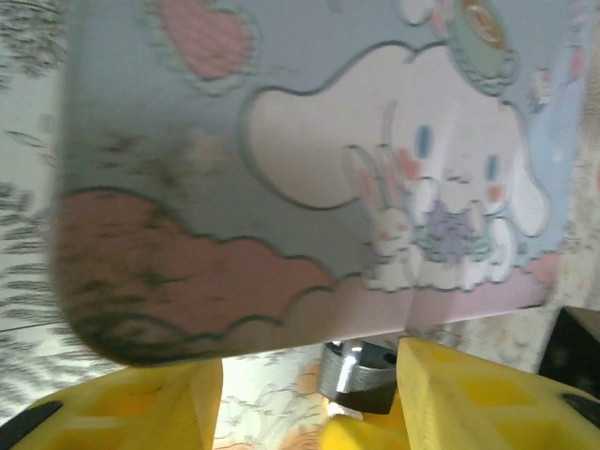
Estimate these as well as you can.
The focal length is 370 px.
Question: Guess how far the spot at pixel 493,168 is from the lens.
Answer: Depth: 10.8 cm.

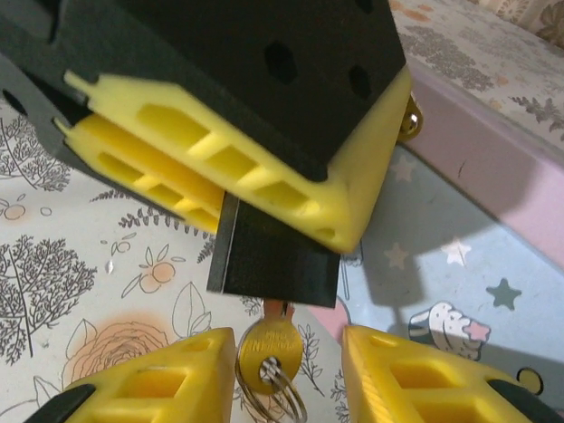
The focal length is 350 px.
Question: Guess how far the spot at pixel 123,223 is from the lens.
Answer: Depth: 18.1 cm.

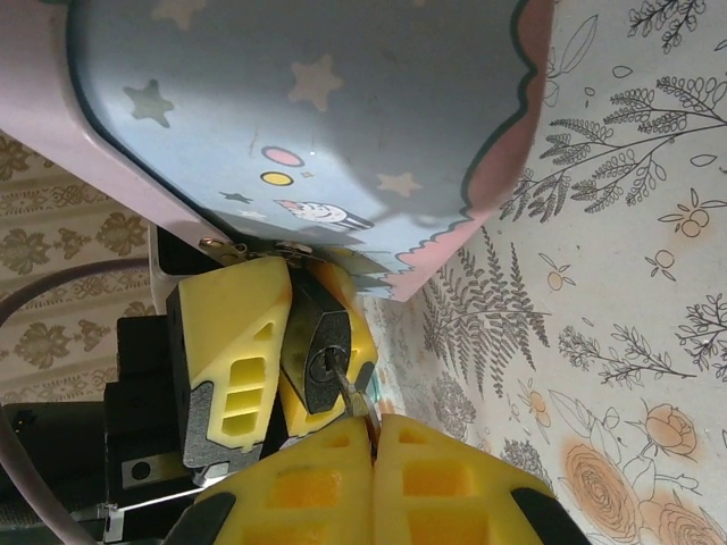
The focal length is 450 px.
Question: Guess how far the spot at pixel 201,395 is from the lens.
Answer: Depth: 12.1 cm.

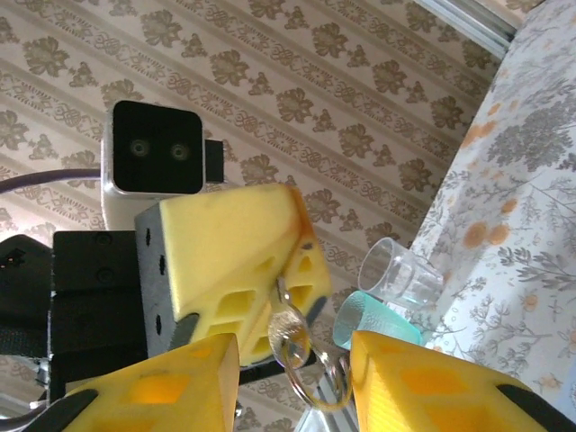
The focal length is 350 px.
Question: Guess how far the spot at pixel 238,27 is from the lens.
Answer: Depth: 63.7 cm.

